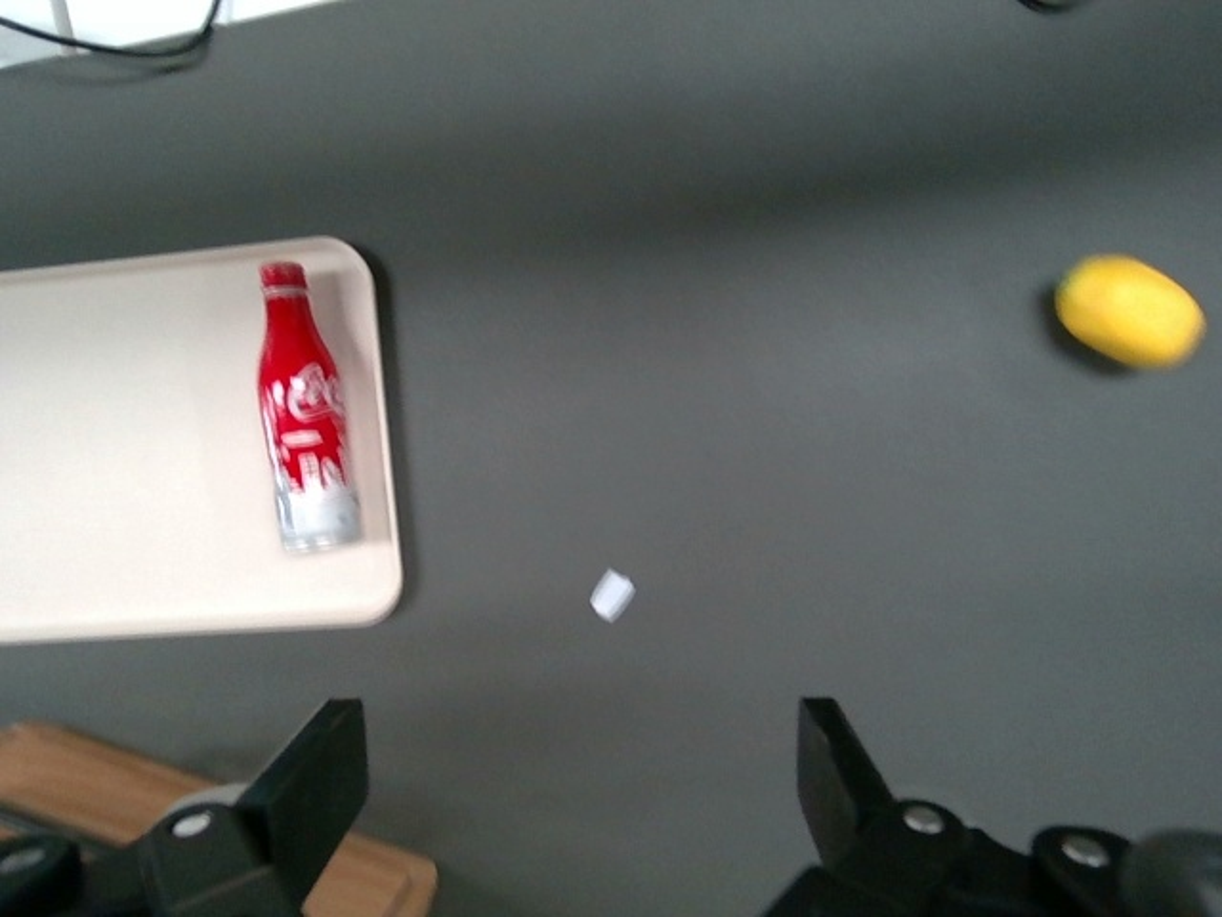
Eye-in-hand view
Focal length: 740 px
- How much length does the bottle have?
- The span of the bottle along its longest direction is 7.4 inches.
- Would a ruler show the bottle as wider than 4.2 inches? Answer yes or no.
- no
- depth from camera for the bottle
- From where the picture was taken, the bottle is about 18.7 inches away.
- Please report the distance between the lens and the tray located at (138, 516).
- Seen from the camera, the tray located at (138, 516) lies at a depth of 20.8 inches.
